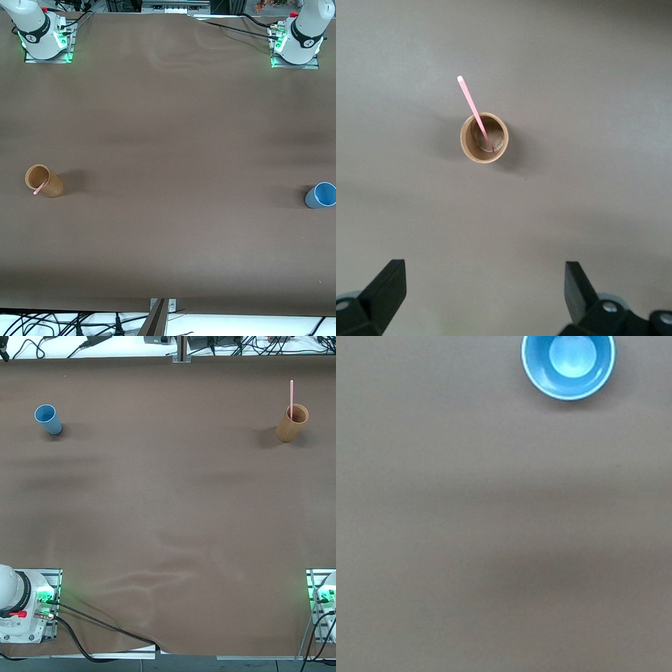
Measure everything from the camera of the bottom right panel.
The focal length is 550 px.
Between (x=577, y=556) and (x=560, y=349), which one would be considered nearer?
(x=560, y=349)

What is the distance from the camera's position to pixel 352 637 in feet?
2.17

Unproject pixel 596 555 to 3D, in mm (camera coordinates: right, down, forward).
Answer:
(102, 57, 606)

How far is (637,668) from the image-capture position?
628 mm

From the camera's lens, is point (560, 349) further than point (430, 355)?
No

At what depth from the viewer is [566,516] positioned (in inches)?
23.70

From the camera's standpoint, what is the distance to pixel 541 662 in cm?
64.3

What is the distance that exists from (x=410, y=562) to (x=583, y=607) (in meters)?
0.20

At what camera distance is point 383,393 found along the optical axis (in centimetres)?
59.7

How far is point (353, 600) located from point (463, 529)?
0.476 ft

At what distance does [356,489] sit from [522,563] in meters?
0.19

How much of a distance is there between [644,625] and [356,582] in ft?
1.06

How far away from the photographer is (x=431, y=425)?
1.964ft

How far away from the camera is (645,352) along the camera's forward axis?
1.796 feet

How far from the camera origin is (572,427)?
578mm

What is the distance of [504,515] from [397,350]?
201 millimetres

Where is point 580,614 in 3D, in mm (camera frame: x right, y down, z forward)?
(87, 125, 624)

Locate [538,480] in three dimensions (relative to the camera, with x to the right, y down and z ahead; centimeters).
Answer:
(3.8, -2.6, 59.7)

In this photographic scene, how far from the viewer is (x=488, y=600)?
63.5 centimetres

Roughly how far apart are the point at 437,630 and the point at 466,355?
0.31 metres
